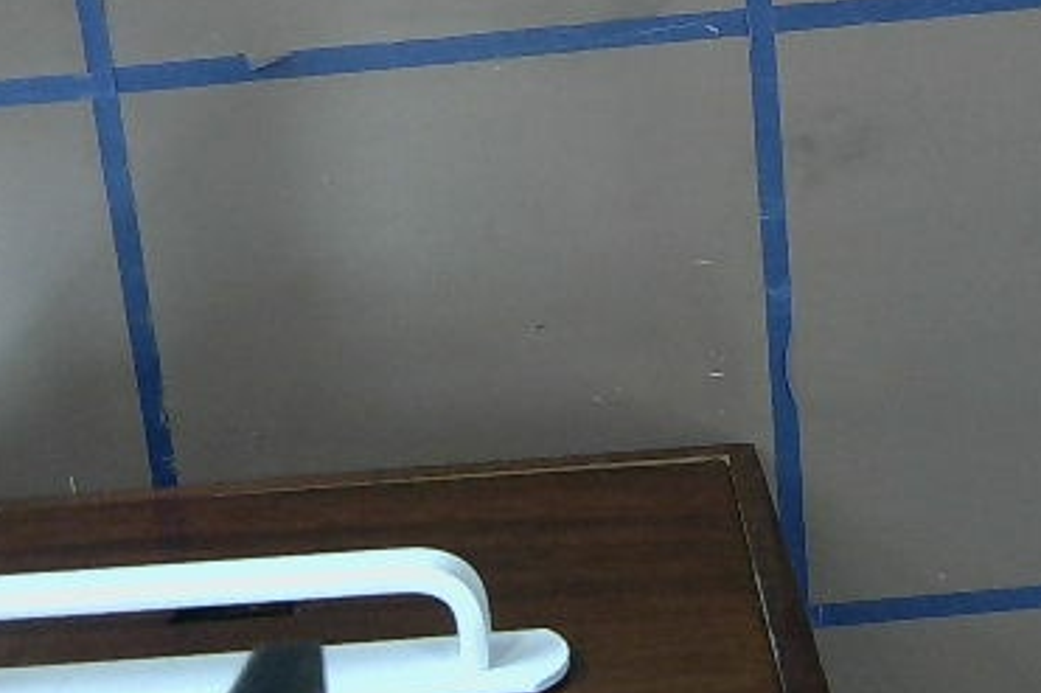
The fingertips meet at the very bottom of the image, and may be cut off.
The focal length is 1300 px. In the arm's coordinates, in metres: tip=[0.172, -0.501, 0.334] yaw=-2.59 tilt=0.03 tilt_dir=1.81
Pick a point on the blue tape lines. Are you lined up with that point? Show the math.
Blue tape lines: pixel (759, 15)
Where the gripper would land: (660, 227)
Error right in the image ≈ 0.037 m
Error up in the image ≈ 0.079 m
Image right, in the arm's axes = (cos(yaw), sin(yaw)) = (cos(-2.59), sin(-2.59)) = (-0.852, -0.524)
Image up, in the arm's axes = (-sin(yaw), cos(yaw)) = (0.524, -0.852)
Move = error right × image right + error up × image up = 0.037 × (-0.852, -0.524) + 0.079 × (0.524, -0.852) = (0.010, -0.087) m
New position = tip + move = (0.172, -0.501) + (0.010, -0.087) = (0.182, -0.588) m
Distance to move = √(0.010² + (-0.087)²) = 0.088 m
Lined up (within 0.02 m)? 0.088 ≥ 0.02, so no
